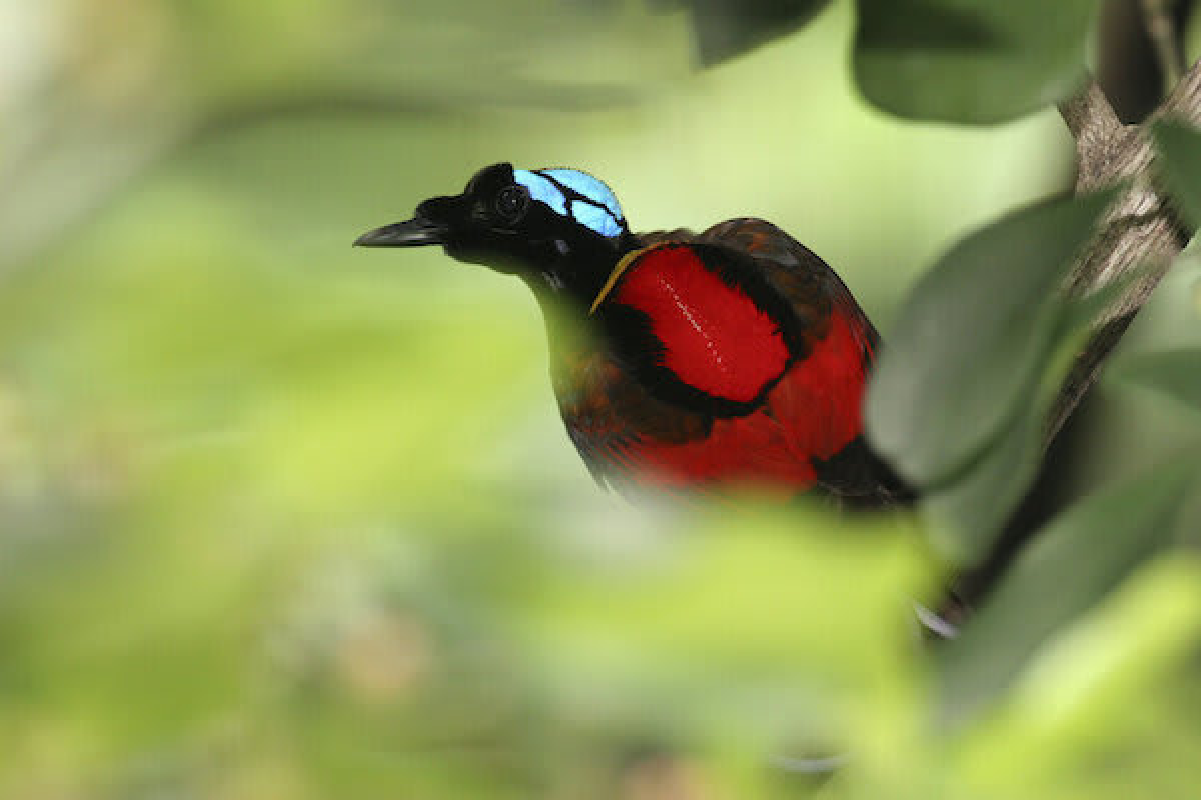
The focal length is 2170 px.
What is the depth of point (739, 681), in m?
0.36
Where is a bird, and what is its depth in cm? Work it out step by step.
Pixel: (675, 339)
Edges: (431, 199), (907, 491)
Apparent span = √((907 - 431)² + (491 - 199)²) = 558 px
True span ≈ 11.3 cm
Distance from the camera = focal length × true span / apparent span = 2170 × 11.3 / 558 = 43.9 cm
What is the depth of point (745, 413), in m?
0.44
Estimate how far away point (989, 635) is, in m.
0.32
